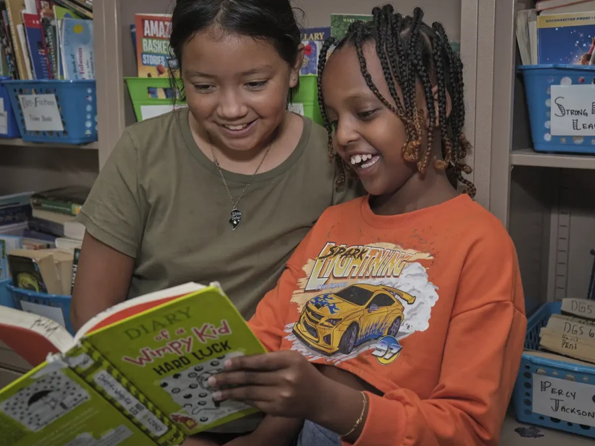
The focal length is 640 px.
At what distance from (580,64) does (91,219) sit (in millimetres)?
909

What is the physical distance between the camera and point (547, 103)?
1.12 m

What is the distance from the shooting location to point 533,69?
3.67ft

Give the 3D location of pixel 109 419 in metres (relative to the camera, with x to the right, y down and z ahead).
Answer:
(-0.25, 0.26, 0.86)

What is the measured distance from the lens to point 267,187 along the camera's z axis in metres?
1.24

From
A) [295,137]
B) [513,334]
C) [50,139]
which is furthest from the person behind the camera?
[50,139]

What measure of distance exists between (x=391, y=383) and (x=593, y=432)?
46 centimetres

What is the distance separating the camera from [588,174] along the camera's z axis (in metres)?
1.44

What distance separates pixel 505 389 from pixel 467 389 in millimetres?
85

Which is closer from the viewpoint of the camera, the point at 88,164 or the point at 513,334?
the point at 513,334

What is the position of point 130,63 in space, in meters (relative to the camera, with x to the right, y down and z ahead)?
(-0.41, -0.39, 1.56)

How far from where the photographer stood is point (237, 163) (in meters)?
1.26

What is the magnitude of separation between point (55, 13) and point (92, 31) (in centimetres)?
11

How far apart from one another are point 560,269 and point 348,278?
0.70 metres

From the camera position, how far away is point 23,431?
82 cm

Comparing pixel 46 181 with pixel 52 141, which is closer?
pixel 52 141

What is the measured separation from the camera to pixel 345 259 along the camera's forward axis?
1.07m

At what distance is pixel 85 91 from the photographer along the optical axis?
5.30 feet

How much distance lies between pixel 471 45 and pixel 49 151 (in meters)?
1.57

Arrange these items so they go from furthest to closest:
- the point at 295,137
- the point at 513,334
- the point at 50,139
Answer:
the point at 50,139, the point at 295,137, the point at 513,334

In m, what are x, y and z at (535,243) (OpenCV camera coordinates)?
(0.51, 0.04, 1.39)

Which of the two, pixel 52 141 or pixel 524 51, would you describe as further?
pixel 52 141

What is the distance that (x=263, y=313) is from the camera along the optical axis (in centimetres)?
114
